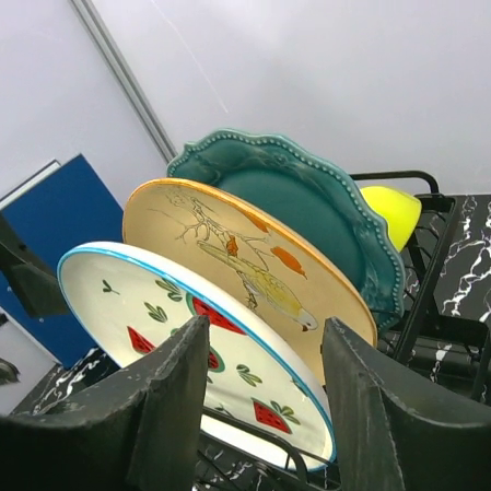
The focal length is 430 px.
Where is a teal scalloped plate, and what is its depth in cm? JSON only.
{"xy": [266, 170], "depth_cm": 28.8}
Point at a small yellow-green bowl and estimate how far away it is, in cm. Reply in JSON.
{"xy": [389, 202], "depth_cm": 34.6}
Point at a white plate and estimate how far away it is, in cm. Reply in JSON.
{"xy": [129, 295], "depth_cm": 26.9}
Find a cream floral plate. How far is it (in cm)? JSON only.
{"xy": [188, 221], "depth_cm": 28.9}
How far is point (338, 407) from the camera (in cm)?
11.5
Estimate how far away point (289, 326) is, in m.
0.325
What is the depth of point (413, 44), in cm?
62.9
